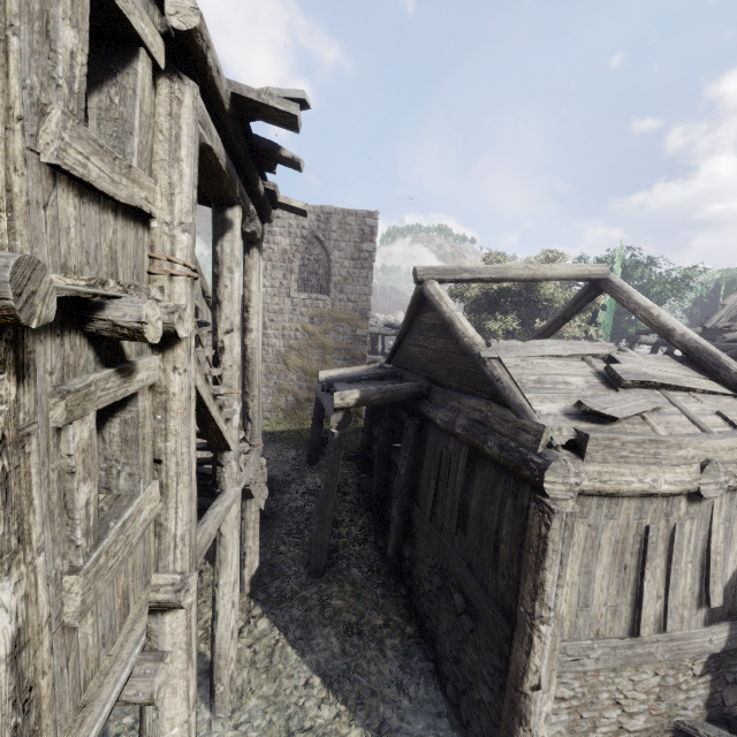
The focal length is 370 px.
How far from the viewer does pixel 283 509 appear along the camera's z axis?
37.9ft

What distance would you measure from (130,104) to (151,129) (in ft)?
1.25

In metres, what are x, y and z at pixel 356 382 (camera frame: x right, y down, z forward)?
(-0.36, 0.43, 11.09)

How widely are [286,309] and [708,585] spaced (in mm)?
16900

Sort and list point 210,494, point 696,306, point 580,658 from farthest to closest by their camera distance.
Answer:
1. point 696,306
2. point 210,494
3. point 580,658

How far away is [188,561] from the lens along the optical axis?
3984 mm

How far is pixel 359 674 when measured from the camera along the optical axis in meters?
7.12

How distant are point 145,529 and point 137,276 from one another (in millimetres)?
2281

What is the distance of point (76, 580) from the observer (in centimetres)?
235

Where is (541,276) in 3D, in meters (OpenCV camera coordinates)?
(4.36, -2.30, 9.27)

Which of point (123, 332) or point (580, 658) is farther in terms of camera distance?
point (580, 658)

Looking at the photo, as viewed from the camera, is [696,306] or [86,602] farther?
[696,306]

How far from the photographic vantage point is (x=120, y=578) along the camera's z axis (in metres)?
3.06

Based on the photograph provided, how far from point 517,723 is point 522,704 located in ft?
0.92

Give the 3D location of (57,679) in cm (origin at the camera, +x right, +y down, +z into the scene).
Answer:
(-192, 192, 227)

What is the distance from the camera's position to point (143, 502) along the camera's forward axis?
3299 millimetres

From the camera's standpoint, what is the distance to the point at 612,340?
31.1 m

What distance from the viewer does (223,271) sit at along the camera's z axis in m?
5.84

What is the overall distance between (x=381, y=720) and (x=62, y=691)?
6141mm

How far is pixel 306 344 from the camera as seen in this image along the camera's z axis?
18469 millimetres

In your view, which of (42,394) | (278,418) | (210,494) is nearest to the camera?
(42,394)

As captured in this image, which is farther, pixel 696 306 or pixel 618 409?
pixel 696 306

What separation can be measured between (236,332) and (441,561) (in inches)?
233
